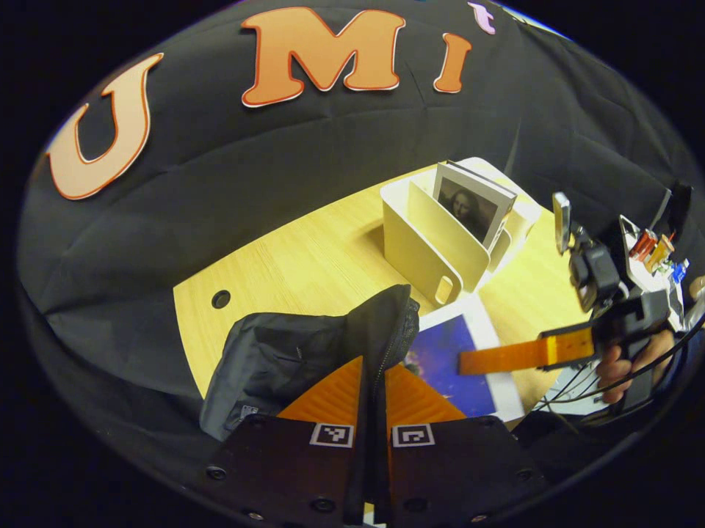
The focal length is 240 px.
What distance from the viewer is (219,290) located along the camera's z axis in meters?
0.54

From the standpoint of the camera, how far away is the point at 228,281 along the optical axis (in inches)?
21.84

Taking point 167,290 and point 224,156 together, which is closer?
point 224,156

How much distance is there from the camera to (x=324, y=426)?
68 mm

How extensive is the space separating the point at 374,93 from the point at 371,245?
449 mm

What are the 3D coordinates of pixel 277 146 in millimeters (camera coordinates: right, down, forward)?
(-167, -295, 440)

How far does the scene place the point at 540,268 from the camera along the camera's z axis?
1.592ft

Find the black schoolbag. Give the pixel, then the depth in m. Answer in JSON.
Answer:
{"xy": [279, 356], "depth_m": 0.339}

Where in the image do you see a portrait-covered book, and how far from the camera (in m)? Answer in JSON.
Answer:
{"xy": [474, 209], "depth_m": 0.382}

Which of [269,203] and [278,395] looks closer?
[278,395]

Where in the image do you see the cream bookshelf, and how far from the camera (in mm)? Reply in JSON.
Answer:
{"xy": [422, 246], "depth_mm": 381}

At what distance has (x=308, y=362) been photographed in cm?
33.5

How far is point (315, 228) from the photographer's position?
64.9cm

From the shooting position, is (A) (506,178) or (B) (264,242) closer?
(A) (506,178)

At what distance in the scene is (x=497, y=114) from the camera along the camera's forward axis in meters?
0.67

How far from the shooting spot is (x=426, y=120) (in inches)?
22.91

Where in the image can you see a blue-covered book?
(444, 359)

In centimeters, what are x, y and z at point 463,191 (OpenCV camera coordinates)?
(20.3, -15.4, 38.3)

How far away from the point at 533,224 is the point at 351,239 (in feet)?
1.53

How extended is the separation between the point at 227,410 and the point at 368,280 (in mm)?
412

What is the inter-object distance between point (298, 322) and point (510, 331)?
42.9 cm
